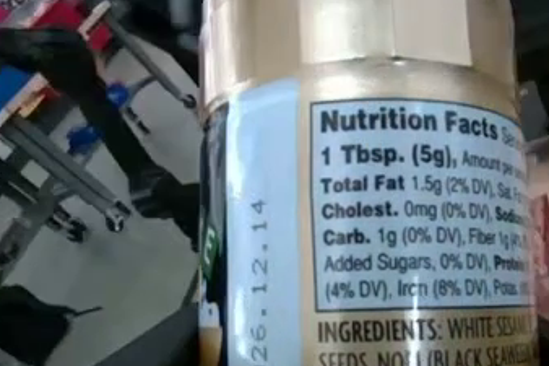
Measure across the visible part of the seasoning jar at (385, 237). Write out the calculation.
True size ≈ 5.3 cm
Endpoints: (205, 248), (532, 229)
Apparent size = √((532 - 205)² + (248 - 229)²) = 328 px
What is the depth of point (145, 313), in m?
2.597
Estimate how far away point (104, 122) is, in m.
0.765
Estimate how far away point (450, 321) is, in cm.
7.0
